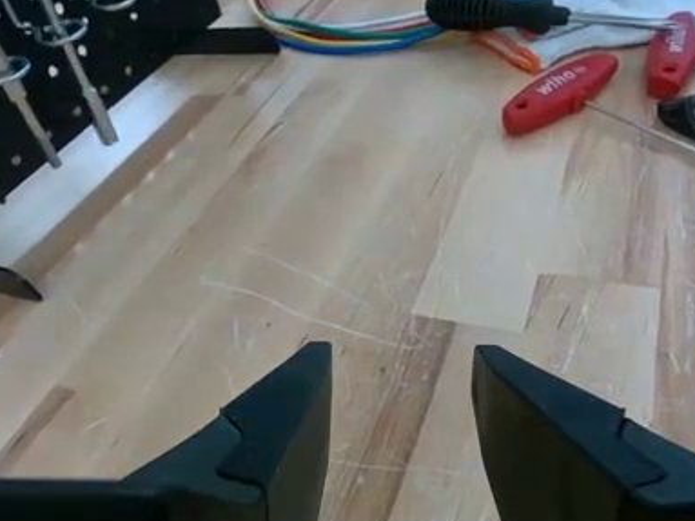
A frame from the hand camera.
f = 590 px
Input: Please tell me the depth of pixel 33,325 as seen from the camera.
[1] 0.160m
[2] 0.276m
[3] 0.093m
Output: 2
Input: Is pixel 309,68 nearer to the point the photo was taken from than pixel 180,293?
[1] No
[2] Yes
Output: 1
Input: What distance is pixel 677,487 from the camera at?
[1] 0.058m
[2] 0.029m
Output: 1
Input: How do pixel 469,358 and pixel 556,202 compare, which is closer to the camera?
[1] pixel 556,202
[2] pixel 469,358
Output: 2
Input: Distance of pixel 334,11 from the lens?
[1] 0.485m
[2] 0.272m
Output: 1
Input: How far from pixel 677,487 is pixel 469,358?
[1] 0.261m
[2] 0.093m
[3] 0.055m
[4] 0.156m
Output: 4
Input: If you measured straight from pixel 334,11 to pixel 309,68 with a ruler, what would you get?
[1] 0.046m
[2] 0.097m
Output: 2
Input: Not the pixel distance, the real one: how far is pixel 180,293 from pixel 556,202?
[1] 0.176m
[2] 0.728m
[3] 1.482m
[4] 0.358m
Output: 1
